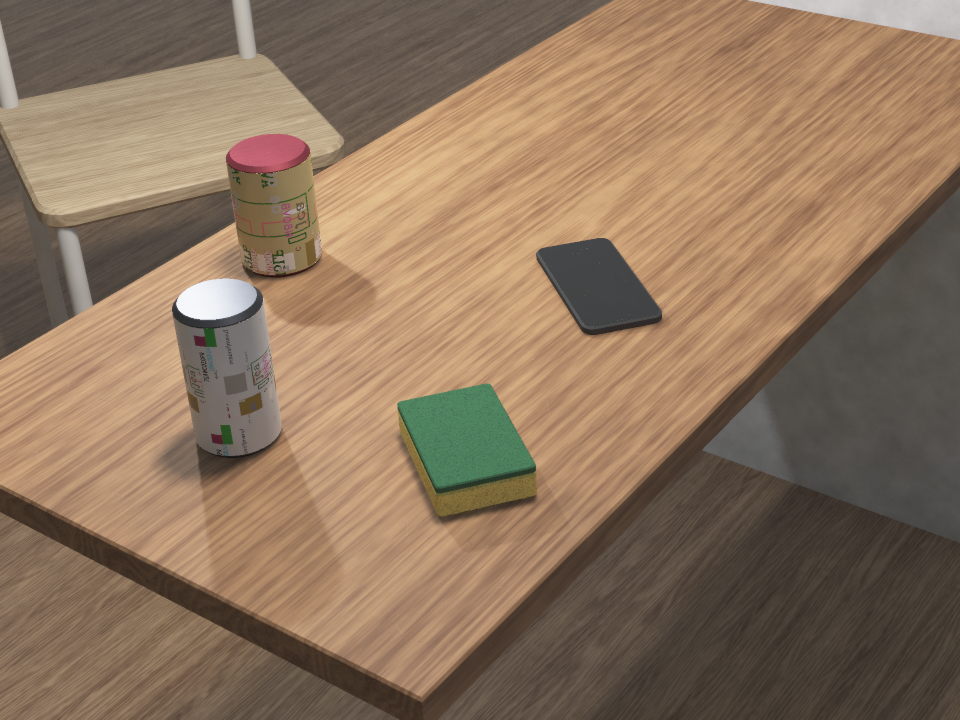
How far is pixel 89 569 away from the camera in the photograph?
2.163m

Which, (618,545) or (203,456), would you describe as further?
(618,545)

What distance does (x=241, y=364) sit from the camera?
1125 mm

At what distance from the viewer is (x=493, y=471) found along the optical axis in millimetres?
1095

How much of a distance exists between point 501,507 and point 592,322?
0.244 meters

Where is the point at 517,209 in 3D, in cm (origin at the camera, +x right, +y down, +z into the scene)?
(3.6, -14.3, 148.5)

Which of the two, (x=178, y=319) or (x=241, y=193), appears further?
(x=241, y=193)

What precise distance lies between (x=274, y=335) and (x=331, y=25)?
2.696m

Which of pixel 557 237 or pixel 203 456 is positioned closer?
pixel 203 456

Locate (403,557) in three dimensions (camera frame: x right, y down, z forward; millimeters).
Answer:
(-52, 135, 1064)

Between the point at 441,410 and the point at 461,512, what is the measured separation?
0.307ft

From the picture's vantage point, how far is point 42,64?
12.318 feet

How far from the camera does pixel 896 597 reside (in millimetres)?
2035

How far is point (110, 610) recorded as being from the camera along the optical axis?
208.9cm

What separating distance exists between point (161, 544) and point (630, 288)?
1.539ft

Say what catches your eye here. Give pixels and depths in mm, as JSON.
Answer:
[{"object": "sponge", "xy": [466, 449], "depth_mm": 1118}]

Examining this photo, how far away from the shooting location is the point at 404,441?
46.19 inches

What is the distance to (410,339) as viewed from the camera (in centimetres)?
129.9
